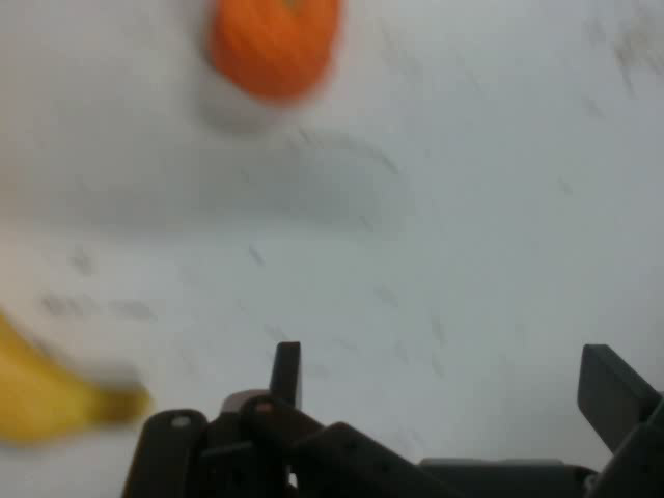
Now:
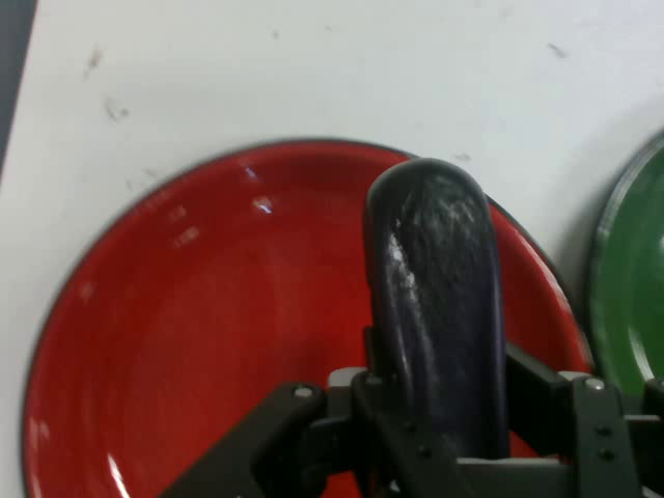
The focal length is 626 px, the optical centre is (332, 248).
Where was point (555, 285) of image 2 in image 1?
out of view
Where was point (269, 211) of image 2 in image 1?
out of view
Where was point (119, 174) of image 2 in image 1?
out of view
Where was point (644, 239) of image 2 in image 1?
out of view
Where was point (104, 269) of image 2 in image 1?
out of view
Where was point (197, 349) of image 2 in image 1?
out of view
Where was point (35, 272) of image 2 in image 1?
out of view
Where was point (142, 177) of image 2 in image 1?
out of view
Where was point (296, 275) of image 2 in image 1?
out of view
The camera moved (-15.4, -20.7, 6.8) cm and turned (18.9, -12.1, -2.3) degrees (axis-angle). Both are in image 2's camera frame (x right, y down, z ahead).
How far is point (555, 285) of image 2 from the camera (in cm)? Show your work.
Same point in image 1: out of view, so can't triangulate
Estimated depth ~ 27.9 cm
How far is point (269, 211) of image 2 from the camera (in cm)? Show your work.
Same point in image 1: out of view, so can't triangulate
Estimated depth ~ 31.0 cm
